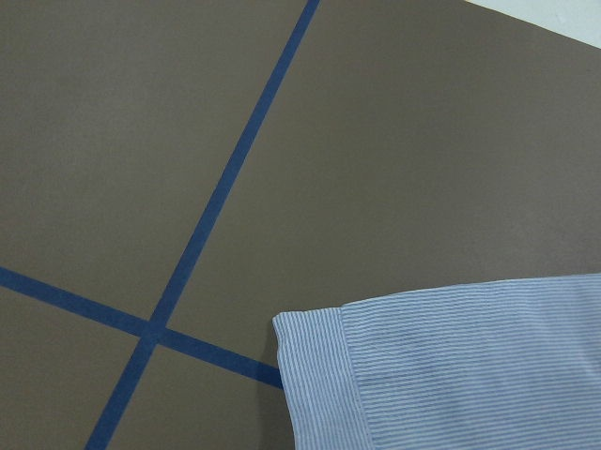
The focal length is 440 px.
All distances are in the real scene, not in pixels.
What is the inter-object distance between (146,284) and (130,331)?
0.03 meters

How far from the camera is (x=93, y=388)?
0.759ft

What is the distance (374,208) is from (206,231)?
0.384 feet

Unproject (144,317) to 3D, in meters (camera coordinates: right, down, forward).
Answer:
(-0.090, 0.052, 0.252)

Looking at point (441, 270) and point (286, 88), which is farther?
point (286, 88)

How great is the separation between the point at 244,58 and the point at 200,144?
9.4cm

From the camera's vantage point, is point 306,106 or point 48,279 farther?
point 306,106

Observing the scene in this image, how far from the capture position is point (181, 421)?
23.0 centimetres

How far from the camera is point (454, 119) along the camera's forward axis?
0.36 m

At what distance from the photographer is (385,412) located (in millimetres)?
241

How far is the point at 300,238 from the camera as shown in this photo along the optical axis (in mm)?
289

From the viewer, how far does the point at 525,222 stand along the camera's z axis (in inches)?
12.70

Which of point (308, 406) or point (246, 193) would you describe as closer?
point (308, 406)

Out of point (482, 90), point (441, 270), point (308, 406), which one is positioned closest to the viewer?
point (308, 406)

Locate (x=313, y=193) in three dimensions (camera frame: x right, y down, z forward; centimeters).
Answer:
(0.9, -2.4, 30.7)

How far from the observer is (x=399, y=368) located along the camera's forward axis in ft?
0.84

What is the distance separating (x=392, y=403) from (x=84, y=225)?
0.21 meters

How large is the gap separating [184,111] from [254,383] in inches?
7.86

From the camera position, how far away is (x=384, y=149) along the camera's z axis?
1.095 feet

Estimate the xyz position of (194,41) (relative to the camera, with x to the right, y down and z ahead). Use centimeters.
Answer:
(-8.6, -15.1, 35.5)

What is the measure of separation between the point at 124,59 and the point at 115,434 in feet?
0.87

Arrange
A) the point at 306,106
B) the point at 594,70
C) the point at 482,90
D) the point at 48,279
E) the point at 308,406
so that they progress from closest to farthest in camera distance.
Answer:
the point at 308,406 < the point at 48,279 < the point at 306,106 < the point at 482,90 < the point at 594,70

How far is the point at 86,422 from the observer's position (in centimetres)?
22.4
